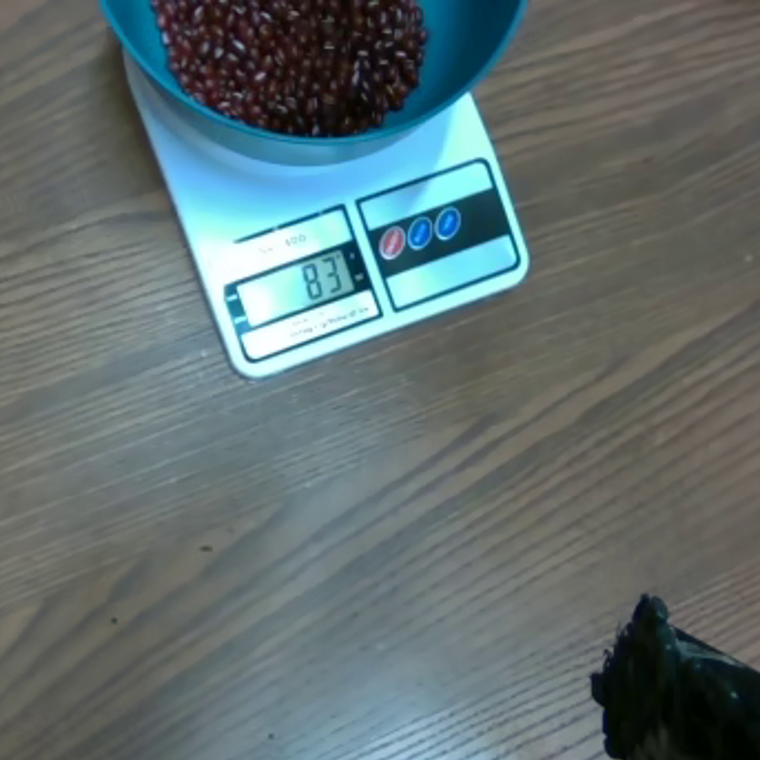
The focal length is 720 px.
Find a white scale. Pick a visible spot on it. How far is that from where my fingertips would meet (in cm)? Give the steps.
Where the fingertips would meet: at (278, 655), depth: about 9.5 cm
White scale: at (351, 247), depth: about 33.7 cm
Ahead = object depth - fingertip depth = 33.7 - 9.5 = 24.2 cm
Right of the fingertips: about 3.1 cm
Down from the fingertips: about -10.5 cm
Total distance = sqrt(ahead^2 + right^2 + down^2) = sqrt(24.2^2 + 3.1^2 + (-10.5)^2) = 26.6 cm
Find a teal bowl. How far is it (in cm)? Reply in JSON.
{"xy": [484, 40], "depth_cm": 28.0}
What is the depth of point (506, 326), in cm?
35.9
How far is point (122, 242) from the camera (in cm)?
34.8
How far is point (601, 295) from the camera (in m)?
0.364
